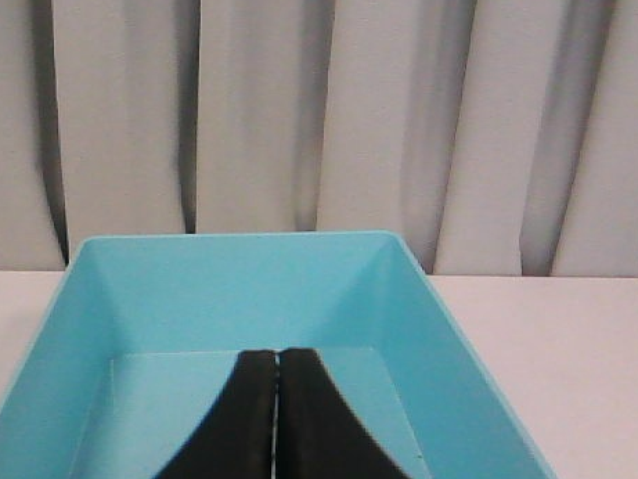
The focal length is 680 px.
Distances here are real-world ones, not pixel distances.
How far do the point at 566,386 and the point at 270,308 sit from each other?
9.04 inches

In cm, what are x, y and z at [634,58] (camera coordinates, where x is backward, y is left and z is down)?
(-59.2, -26.3, -15.1)

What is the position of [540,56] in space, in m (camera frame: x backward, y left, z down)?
(-0.593, -0.186, -0.155)

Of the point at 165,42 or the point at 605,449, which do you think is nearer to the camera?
the point at 605,449

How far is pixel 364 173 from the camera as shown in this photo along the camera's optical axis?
0.627 meters

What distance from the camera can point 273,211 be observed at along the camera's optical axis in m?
0.662

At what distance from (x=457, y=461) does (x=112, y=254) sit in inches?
11.17

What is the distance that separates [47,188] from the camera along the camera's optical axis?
2.070ft

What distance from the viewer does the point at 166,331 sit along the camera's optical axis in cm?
52.7

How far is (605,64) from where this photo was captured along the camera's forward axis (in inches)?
23.78

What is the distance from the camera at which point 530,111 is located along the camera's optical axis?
0.616m

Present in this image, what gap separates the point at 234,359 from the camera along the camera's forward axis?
52.5cm

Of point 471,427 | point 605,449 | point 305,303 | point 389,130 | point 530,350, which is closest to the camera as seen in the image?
point 471,427

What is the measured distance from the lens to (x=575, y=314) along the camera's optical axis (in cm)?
63.0

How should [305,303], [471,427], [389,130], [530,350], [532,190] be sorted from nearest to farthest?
1. [471,427]
2. [305,303]
3. [530,350]
4. [389,130]
5. [532,190]

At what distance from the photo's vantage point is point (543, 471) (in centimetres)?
28.6

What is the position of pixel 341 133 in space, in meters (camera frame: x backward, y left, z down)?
(-0.608, -0.020, -0.094)

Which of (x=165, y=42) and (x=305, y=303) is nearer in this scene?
(x=305, y=303)

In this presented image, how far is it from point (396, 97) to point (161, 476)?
1.796ft

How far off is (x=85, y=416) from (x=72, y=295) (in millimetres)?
80

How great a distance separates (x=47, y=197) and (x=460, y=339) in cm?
43.1

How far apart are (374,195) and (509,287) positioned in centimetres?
16.0

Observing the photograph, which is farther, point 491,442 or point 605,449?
point 605,449
